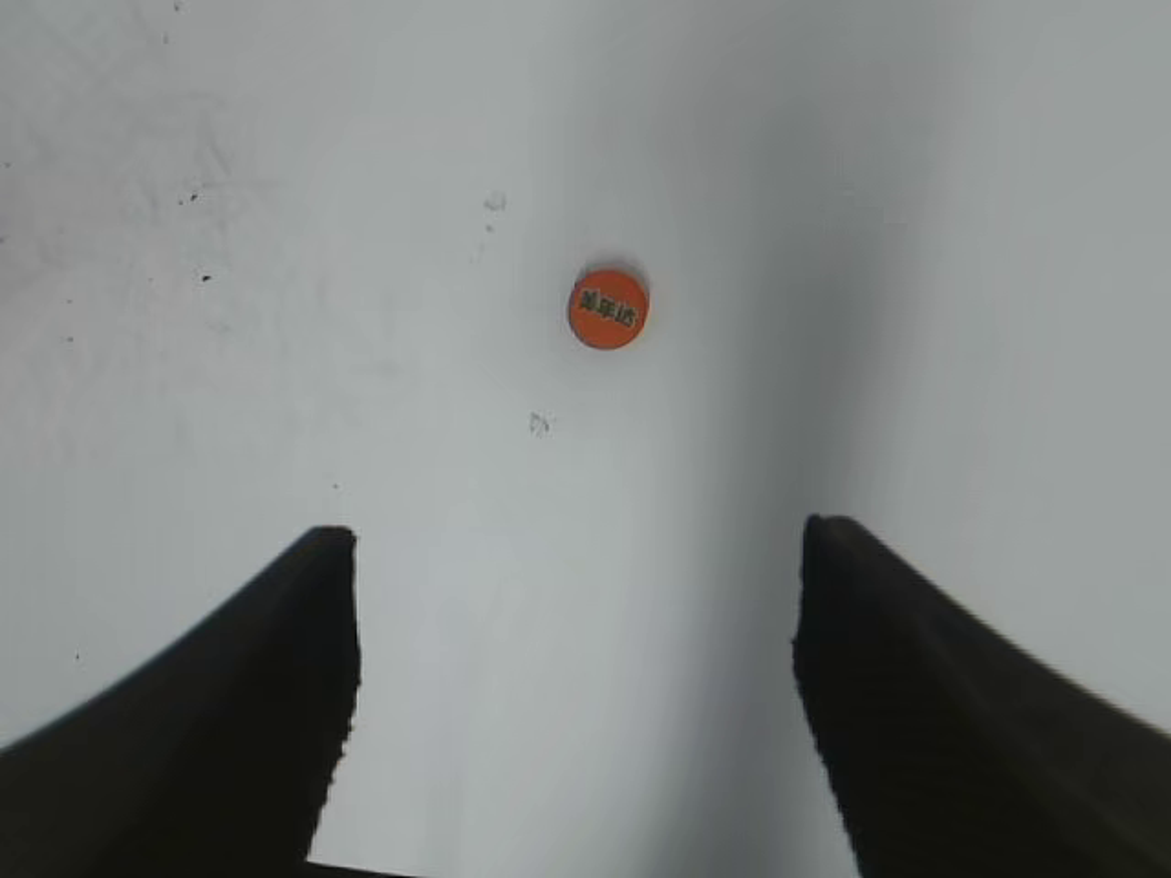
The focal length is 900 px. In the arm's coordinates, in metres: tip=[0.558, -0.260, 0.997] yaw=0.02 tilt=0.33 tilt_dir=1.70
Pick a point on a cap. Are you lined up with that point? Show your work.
Cap: at (608, 308)
Spot straight below the gripper: (591, 417)
Offset right in the picture ≈ 0.006 m
Offset up in the picture ≈ 0.041 m
Picture right, in the arm's axes = (cos(yaw), sin(yaw)) = (cos(0.02), sin(0.02)) = (1.000, 0.020)
Picture up, in the arm's axes = (-sin(yaw), cos(yaw)) = (-0.020, 1.000)
Move = offset right * picture right + offset up * picture up = 0.006 * (1.000, 0.020) + 0.041 * (-0.020, 1.000) = (0.005, 0.041) m
Target = tip + move = (0.558, -0.260) + (0.005, 0.041) = (0.563, -0.219) m
Distance to move = sqrt(0.005^2 + 0.041^2) = 0.041 m
Lined up (within 0.02 m)? 0.041 >= 0.02, so no
